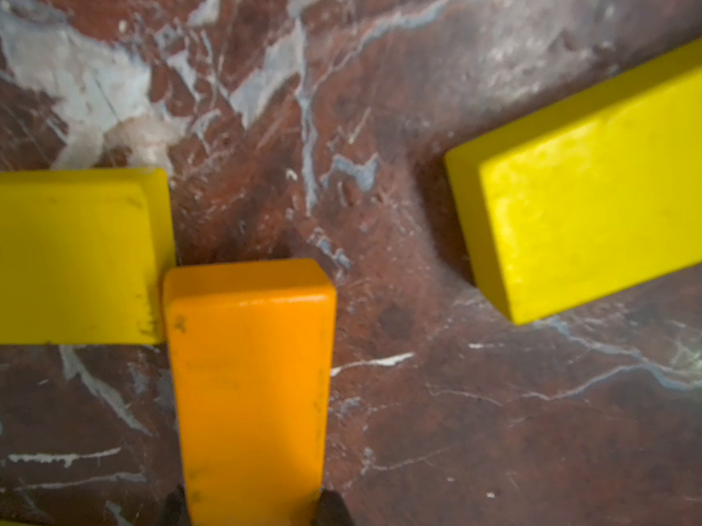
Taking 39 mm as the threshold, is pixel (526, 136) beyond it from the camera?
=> yes
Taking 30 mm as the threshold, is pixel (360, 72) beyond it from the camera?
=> yes
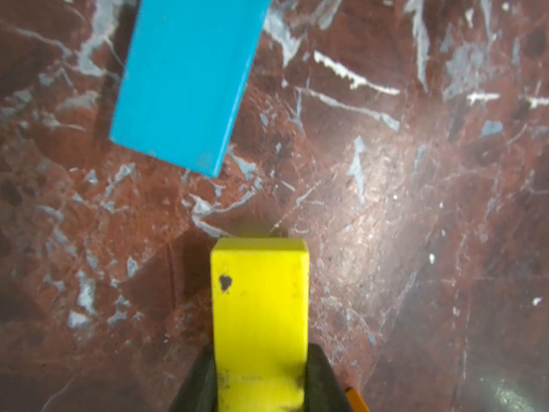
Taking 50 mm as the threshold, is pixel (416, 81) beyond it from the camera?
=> yes
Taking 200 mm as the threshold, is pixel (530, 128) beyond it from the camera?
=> no
